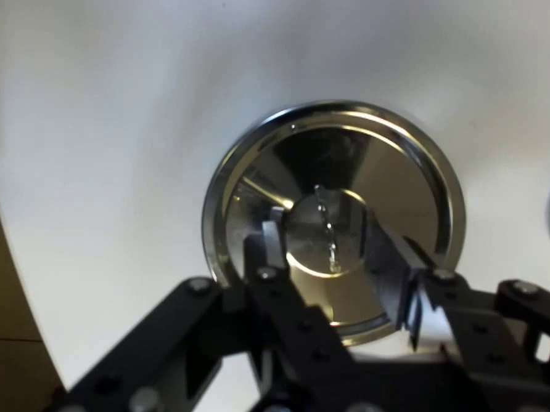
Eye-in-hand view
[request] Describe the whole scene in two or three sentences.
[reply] A black gripper reaches in from the bottom of the view over a round, shiny metal lid with a handle at its center. The lid is on a plain white surface, and a darker brownish area shows past the edge of that surface at the lower left.
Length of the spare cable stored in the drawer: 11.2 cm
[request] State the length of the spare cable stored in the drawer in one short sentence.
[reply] The spare cable is 11.2 cm long.
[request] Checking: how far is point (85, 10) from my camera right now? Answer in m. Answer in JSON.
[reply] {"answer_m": 0.160}
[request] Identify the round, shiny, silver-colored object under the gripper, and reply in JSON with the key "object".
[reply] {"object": "metal lid"}
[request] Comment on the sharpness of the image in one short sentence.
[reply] The image is somewhat soft and blurry.
